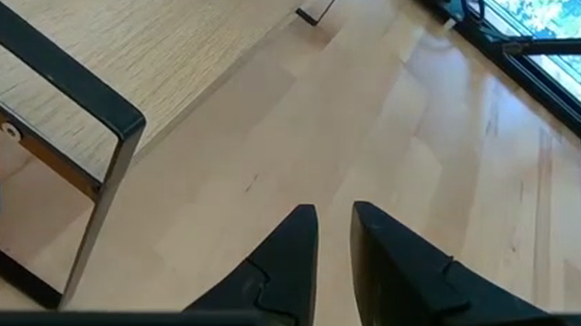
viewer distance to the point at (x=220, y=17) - 22.0 centimeters.
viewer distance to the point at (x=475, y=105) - 62.8 centimeters.
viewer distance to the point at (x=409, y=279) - 6.9 centimeters.
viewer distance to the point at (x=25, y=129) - 14.6 centimeters.
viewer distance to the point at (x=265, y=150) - 39.4 centimeters.
